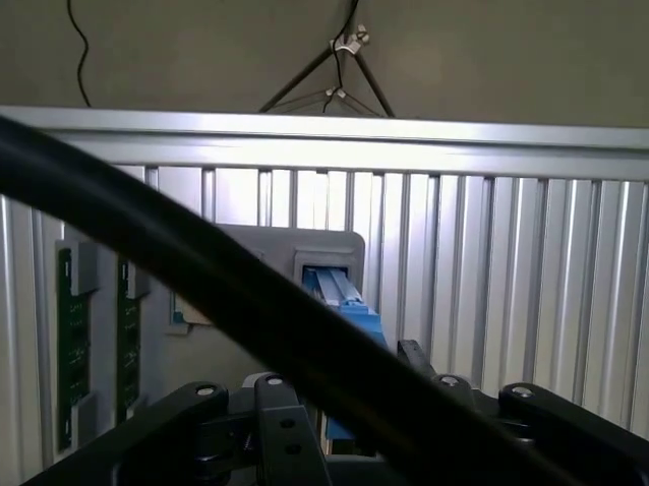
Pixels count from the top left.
Find which of pixel column 288, row 179 and pixel column 526, row 59 lies farther from the camera. Pixel column 526, row 59, I'd say.
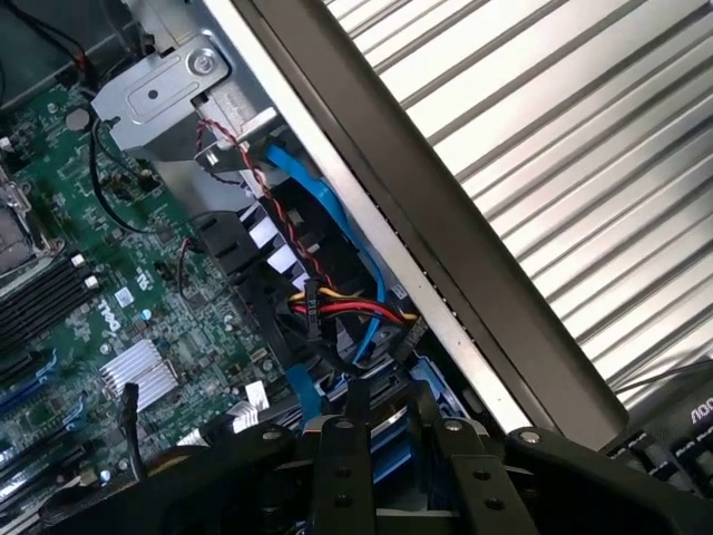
Find which of pixel column 409, row 237 and pixel column 386, row 58 lies farther from the camera. Pixel column 386, row 58, I'd say.
